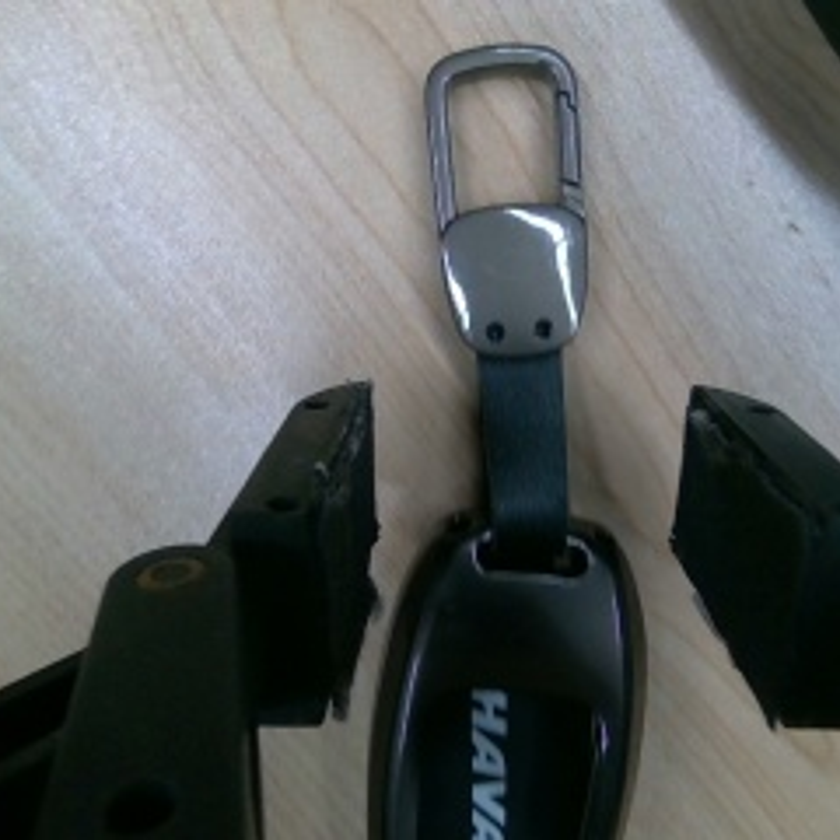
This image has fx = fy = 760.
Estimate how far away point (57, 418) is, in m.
0.120
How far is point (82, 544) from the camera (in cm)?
12.5
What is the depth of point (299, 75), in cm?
11.0
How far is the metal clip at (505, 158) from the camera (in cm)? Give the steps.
True size ~ 4.4 cm
Endpoints: (497, 46), (519, 353)
Size in the image = sqrt((519 - 497)**2 + (353 - 46)**2) = 308 px
Depth = focal length * true size / size in the image = 760 * 4.4 / 308 = 10.9 cm
